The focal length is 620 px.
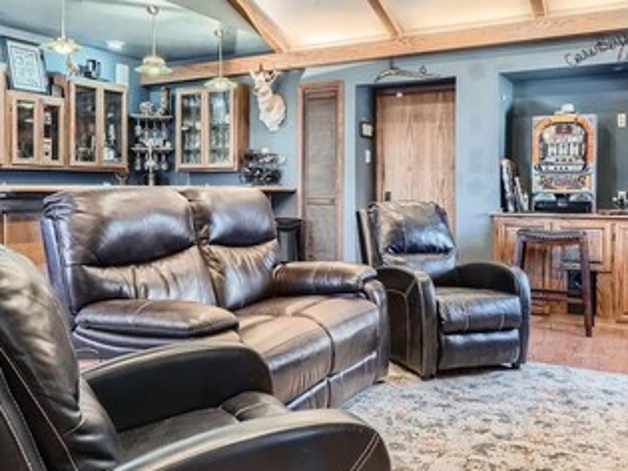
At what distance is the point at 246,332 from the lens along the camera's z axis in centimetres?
253

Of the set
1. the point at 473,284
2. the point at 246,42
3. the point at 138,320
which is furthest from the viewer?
the point at 246,42

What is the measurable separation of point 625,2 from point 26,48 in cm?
541

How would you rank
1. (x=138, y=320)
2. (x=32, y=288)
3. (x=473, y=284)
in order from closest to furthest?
(x=32, y=288) < (x=138, y=320) < (x=473, y=284)

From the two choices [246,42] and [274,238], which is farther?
[246,42]

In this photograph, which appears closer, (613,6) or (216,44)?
(613,6)

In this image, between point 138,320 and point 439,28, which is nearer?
point 138,320

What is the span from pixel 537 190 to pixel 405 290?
2.48 m

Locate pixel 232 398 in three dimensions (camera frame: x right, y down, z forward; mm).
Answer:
(-248, 482, 1874)

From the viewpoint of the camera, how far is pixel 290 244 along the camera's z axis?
6809 millimetres

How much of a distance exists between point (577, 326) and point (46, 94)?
5.27 meters

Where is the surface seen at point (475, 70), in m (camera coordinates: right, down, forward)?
(1.47, -1.52, 5.74)

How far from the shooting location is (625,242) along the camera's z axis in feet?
16.6

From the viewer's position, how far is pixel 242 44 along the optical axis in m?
6.65

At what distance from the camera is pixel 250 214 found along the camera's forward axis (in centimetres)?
347

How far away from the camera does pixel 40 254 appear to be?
4211mm

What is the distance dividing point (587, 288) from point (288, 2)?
12.1 feet

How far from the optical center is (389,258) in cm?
404

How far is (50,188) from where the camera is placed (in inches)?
159

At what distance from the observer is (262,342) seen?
2.41 meters

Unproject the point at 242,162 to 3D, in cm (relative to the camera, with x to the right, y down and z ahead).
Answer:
(-82, -83, 698)

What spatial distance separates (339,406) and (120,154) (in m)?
4.84

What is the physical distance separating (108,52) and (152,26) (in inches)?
49.9
